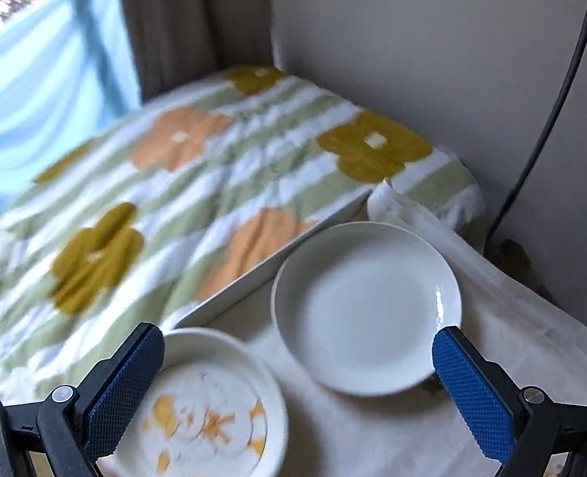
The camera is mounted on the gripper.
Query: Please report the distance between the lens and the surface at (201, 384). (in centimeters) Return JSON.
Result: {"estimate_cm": 27.4}
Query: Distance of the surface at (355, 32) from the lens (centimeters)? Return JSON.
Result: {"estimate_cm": 81.9}
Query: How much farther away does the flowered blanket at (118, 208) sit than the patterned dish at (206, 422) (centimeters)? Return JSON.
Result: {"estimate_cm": 44.0}
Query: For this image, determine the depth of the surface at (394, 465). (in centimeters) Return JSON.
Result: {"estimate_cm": 21.5}
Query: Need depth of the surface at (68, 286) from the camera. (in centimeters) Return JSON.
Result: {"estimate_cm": 57.2}
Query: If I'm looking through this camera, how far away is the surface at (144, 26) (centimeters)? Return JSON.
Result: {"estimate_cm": 86.7}
